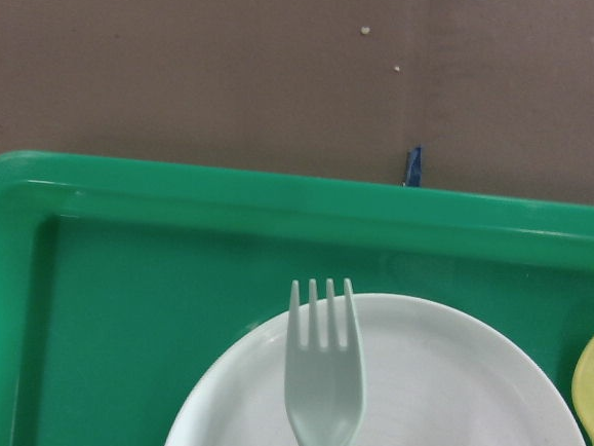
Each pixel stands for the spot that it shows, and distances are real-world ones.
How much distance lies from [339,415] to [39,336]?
0.497ft

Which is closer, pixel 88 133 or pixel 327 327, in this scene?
pixel 327 327

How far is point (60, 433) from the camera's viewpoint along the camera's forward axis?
21.8 centimetres

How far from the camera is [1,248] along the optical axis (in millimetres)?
205

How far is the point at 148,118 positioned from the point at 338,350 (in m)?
0.145

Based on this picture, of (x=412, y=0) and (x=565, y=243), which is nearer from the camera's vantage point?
(x=565, y=243)

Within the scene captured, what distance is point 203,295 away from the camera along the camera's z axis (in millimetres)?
222

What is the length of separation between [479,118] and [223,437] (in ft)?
0.619

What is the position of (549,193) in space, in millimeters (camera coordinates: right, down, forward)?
(119, -14, 226)

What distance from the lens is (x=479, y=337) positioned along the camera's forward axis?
0.203 meters

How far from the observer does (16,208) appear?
205 mm

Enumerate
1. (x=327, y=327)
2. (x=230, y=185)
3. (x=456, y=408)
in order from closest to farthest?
1. (x=327, y=327)
2. (x=230, y=185)
3. (x=456, y=408)

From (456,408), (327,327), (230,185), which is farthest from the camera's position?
(456,408)

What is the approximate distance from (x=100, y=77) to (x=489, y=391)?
23.2 cm

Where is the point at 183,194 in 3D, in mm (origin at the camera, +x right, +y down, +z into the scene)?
(-46, -11, 193)

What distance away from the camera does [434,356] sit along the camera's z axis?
0.701 feet

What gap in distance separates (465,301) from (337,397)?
102mm

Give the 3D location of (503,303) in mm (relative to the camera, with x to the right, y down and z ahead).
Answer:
(95, 37, 222)

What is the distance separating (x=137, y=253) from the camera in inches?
8.75

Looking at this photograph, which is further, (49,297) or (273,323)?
(49,297)

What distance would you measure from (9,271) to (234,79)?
13.4 centimetres

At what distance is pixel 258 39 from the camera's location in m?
0.229

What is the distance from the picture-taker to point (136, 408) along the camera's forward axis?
0.718ft
